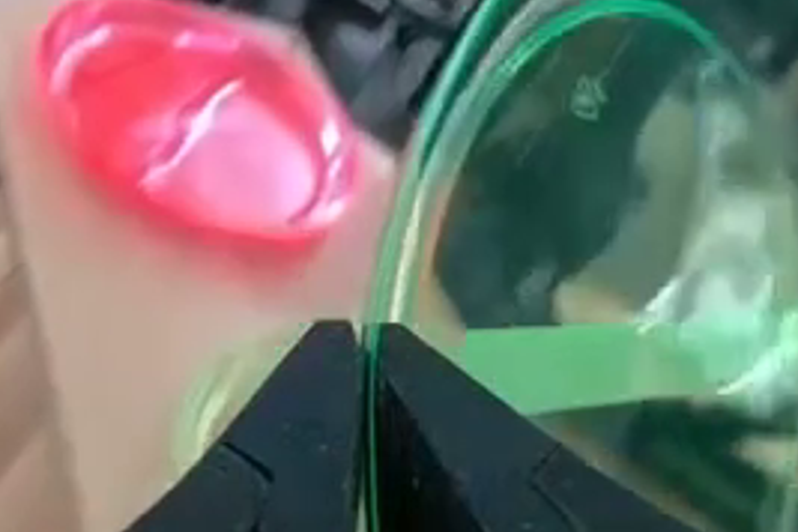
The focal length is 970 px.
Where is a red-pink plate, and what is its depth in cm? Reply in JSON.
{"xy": [201, 118], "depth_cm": 44.0}
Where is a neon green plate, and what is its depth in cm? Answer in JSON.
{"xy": [667, 192], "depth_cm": 16.4}
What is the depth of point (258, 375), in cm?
35.4
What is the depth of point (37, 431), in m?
0.466
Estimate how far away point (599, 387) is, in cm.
15.3
